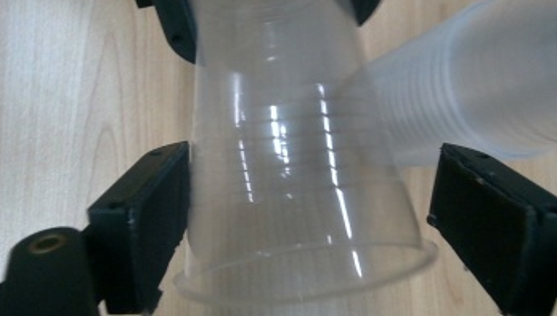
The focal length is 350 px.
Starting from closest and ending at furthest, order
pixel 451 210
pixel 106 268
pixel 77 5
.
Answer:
pixel 106 268 → pixel 451 210 → pixel 77 5

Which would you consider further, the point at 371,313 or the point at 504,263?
the point at 371,313

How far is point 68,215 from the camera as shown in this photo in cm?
17.2

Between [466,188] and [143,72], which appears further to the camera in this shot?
[143,72]

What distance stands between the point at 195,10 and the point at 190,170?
47 mm

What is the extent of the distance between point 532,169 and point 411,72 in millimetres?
187

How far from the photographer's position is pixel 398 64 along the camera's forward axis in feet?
0.56

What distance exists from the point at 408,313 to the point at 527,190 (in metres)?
0.19

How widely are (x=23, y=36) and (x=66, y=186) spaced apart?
7.8 cm

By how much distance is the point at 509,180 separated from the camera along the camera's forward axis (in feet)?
0.24

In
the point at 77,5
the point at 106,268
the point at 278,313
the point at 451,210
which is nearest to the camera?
the point at 106,268

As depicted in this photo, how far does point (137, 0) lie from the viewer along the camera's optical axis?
0.307ft

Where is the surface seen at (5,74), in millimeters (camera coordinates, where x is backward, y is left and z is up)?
(-167, 133, 41)

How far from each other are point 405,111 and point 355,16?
0.07m

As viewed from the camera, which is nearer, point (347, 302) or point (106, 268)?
point (106, 268)

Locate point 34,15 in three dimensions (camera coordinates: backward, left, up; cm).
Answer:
(-17.2, 12.3, 7.2)

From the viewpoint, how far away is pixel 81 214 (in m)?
0.17

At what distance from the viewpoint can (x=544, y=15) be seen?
110 mm

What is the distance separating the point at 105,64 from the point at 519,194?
187 millimetres

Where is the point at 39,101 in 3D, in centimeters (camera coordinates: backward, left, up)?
(-17.1, 11.9, 2.8)

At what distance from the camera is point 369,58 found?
0.762 feet

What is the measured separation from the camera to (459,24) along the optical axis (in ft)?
0.46

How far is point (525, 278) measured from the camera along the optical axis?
2.63 inches
